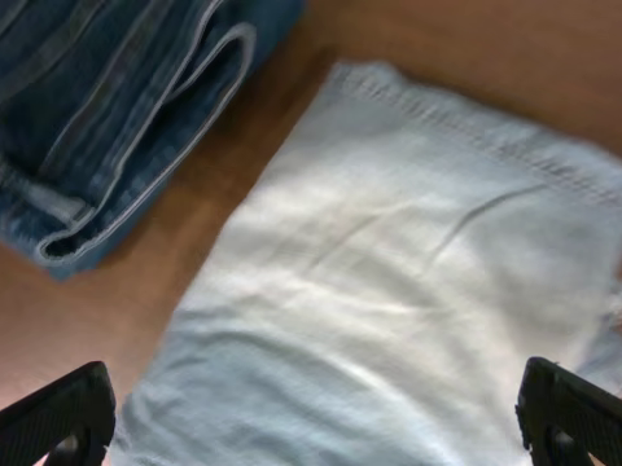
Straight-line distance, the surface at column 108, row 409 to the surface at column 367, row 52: 25 cm.
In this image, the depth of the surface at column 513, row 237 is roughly 20 cm.
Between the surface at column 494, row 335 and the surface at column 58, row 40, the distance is 28 cm.
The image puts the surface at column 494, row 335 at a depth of 20 cm.
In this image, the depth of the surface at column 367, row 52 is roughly 28 cm.
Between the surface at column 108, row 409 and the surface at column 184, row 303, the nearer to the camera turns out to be the surface at column 108, row 409.
